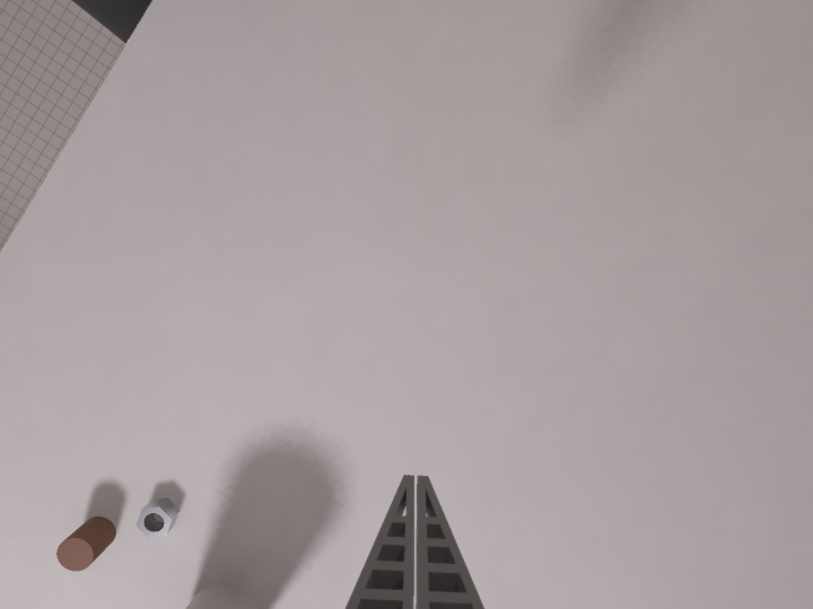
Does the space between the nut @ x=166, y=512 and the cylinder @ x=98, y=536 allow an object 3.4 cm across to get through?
no
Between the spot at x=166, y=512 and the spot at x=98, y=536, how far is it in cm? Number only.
4.1
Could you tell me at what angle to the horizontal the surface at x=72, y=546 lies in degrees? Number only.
0
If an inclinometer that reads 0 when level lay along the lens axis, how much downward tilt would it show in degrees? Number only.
83
